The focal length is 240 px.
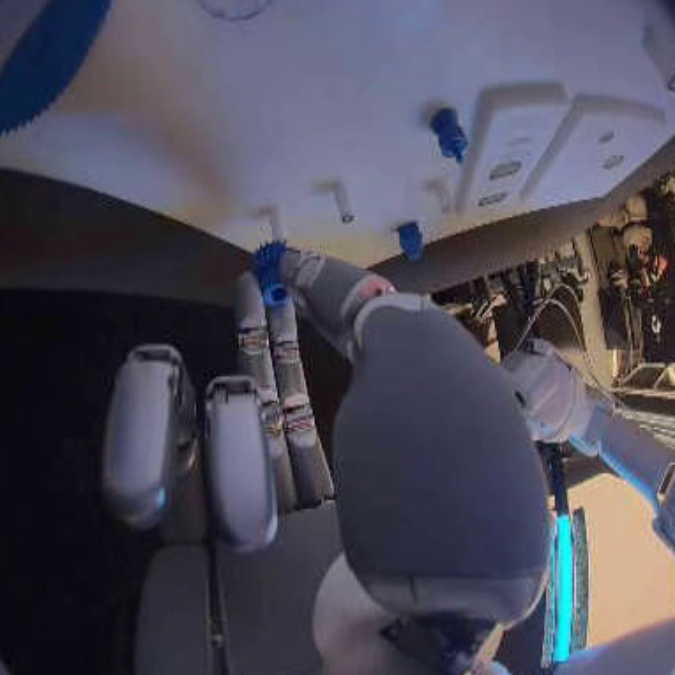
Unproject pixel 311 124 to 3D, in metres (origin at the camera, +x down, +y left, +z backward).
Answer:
(-0.074, 0.011, -0.089)

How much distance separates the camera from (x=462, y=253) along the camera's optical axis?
319 millimetres

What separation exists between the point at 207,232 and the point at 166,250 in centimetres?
3.0

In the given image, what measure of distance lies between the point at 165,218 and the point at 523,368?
1.065 feet

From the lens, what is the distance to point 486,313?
4.351 feet

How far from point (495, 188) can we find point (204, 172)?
0.630 feet

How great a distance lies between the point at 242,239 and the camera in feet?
0.494

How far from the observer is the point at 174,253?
134 millimetres

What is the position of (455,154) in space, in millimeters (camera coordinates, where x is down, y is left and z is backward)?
(-74, -57, -97)

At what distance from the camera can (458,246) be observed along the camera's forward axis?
11.24 inches

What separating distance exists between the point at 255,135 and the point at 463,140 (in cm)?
9.6

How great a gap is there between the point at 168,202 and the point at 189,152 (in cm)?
2.9

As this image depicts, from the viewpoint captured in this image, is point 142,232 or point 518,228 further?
point 518,228

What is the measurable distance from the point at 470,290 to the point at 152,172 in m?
1.588

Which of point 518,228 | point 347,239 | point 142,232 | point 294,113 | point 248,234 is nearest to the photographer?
point 294,113

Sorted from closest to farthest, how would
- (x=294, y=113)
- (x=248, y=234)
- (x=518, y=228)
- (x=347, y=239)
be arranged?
(x=294, y=113) → (x=248, y=234) → (x=347, y=239) → (x=518, y=228)

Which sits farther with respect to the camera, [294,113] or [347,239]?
[347,239]

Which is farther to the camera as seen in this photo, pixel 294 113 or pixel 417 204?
pixel 417 204

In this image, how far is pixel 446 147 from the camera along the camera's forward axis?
9.7cm

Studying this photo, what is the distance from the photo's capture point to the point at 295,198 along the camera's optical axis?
5.19 inches

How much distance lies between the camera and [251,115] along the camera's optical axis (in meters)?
0.075

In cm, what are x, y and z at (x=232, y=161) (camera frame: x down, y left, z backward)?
(-6.5, 4.7, -9.2)

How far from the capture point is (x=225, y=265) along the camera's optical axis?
17.8cm
